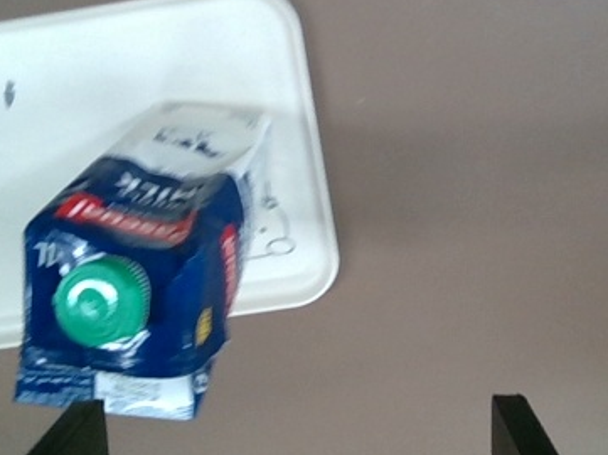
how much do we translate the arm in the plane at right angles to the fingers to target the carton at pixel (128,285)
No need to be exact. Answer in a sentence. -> The end effector points straight at the carton after shifting 0.07 metres to the left and 0.01 metres up.
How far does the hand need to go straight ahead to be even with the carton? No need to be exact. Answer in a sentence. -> The gripper's remaining advance to be level with the carton is 0.08 metres.
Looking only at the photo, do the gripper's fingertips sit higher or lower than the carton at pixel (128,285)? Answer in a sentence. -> The gripper's fingertips are lower in the photo.
